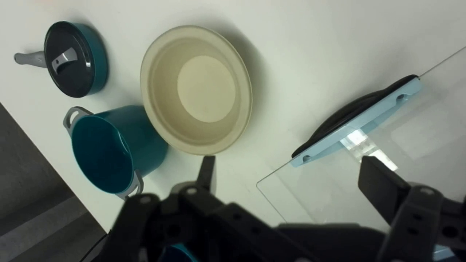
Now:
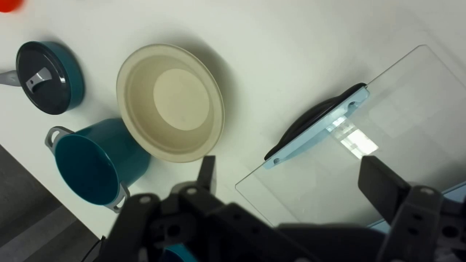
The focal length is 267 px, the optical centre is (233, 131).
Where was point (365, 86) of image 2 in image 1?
[418, 77]
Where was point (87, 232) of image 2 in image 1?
[95, 226]
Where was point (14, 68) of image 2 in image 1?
[42, 48]
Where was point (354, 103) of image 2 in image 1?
[403, 97]
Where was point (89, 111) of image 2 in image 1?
[110, 97]
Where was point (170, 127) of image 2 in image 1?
[191, 118]
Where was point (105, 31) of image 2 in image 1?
[135, 14]
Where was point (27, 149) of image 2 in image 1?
[45, 133]
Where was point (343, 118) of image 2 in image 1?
[387, 115]
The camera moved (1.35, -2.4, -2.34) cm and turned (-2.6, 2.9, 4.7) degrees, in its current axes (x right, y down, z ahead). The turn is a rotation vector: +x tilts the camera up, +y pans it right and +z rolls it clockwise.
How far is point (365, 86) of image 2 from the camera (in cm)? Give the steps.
Same point in image 1: (418, 77)
Lens distortion: small
Corrected for the turn = (418, 77) rotated by (2.6, -2.9, -4.7) degrees = (395, 52)
Disparity in y = 52 - 86 = -34 px
Pixels from centre = 52 - 131 = -79 px
Depth = (focal length * move down - pixels from centre * move ahead) / disparity = (267 * (-2.4) - (-79) * (-2.34)) / (-34) = (-640.8 - 184.86) / (-34) = -825.66 / (-34) = 24.3 cm
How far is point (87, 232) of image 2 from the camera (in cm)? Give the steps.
Same point in image 1: (95, 226)
Lens distortion: small
Corrected for the turn = (95, 226) rotated by (2.6, -2.9, -4.7) degrees = (88, 227)
Disparity in y = 227 - 232 = -5 px, too small to triangulate
Estimated depth ~ 83.5 cm
